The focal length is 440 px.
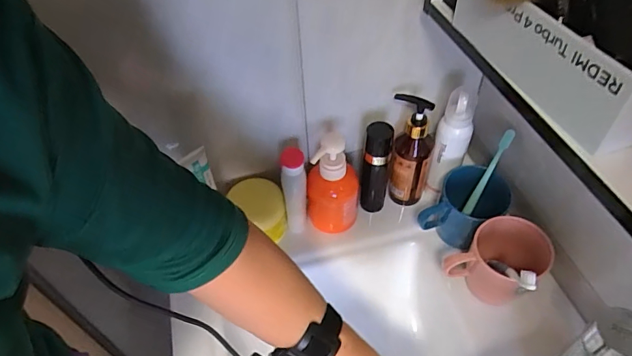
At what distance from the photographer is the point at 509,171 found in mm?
578

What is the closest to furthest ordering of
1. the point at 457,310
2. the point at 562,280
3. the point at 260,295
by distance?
the point at 260,295, the point at 562,280, the point at 457,310

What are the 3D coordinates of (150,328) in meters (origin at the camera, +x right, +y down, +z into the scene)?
(-0.313, 0.284, 0.805)

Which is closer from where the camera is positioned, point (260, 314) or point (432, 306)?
point (260, 314)

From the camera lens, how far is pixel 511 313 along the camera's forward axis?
0.57 meters

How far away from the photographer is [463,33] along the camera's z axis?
41.0 cm

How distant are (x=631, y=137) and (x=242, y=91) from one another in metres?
0.37

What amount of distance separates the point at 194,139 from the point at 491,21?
0.39 metres

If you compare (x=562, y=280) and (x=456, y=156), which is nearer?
(x=562, y=280)

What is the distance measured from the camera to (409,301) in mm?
620

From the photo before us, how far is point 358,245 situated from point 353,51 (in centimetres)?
27.0

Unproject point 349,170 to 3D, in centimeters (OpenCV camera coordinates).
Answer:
(4.6, -1.0, 60.9)

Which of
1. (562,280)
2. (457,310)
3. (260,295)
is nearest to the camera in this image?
(260,295)

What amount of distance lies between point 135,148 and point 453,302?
1.573 ft

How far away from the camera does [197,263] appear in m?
0.35

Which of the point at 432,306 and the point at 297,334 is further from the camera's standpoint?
the point at 432,306

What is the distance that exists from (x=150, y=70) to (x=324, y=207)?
11.34 inches

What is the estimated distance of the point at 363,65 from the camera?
23.36 inches

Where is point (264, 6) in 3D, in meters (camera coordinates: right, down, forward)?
(-0.053, -0.174, 0.449)

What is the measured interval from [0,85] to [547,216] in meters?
0.58

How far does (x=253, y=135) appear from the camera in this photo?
1.891ft

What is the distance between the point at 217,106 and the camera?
0.55 meters

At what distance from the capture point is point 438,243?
0.63 metres
